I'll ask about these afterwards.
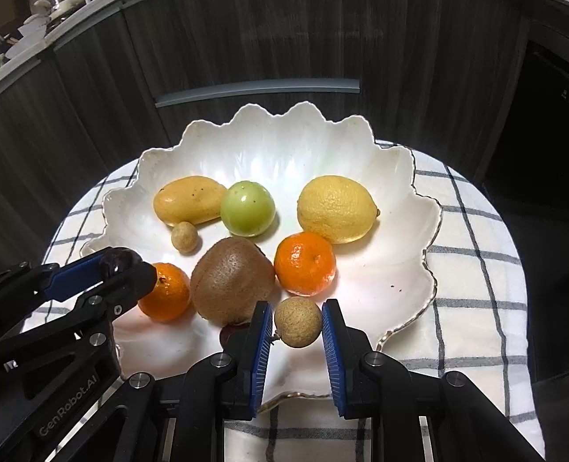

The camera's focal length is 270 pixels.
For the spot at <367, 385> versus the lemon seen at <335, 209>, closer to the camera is the spot at <367, 385>.
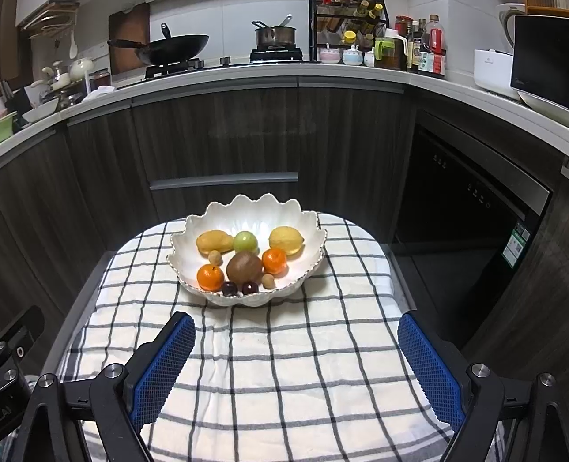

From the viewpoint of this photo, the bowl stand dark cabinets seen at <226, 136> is 894 millimetres away.
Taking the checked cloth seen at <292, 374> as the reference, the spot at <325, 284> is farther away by 137 millimetres.
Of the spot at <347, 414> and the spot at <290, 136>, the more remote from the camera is the spot at <290, 136>.
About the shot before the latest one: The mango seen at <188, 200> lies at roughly 245 millimetres from the camera.
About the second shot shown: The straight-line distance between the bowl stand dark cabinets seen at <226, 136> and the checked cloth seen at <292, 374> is 794 millimetres.
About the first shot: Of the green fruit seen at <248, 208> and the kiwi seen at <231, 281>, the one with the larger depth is the green fruit.
